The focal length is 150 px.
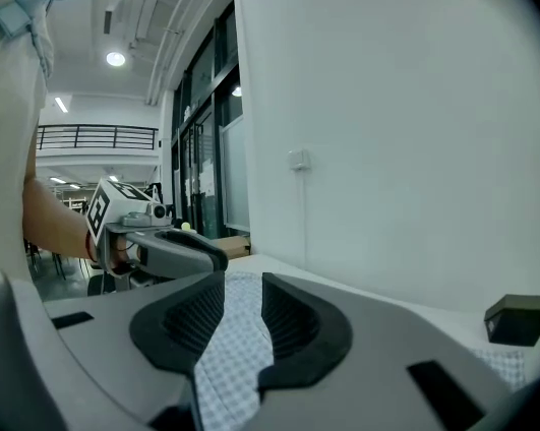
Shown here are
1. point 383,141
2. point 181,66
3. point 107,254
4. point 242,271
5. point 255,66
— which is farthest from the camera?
point 181,66

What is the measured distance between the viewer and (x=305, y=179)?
2.293 ft

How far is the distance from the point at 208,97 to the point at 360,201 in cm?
231.9

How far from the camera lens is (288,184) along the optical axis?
0.767 metres

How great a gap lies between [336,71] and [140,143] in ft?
17.780

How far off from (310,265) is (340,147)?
21.25 inches

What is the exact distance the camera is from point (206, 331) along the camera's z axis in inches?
3.39

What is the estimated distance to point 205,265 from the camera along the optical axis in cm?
12.4

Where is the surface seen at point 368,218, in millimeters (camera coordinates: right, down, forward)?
(367, 15, 538)

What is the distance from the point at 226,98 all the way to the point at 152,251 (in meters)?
2.248

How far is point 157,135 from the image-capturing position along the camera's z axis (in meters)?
3.733

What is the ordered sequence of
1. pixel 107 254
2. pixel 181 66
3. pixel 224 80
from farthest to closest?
pixel 181 66
pixel 224 80
pixel 107 254

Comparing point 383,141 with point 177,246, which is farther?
point 383,141

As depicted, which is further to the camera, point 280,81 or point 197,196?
point 197,196

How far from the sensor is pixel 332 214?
25.11 inches

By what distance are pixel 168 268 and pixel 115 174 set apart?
19.591 feet

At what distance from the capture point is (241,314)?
0.390m

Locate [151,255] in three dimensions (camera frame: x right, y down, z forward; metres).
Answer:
(-0.106, 0.039, 0.113)

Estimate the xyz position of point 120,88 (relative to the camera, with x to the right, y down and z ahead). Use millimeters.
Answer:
(-4373, -3776, 2331)

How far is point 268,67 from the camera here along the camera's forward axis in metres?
0.702

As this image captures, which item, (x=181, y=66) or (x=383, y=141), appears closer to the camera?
(x=383, y=141)

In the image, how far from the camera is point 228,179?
175.8 cm

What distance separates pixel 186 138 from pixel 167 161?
4.136 ft
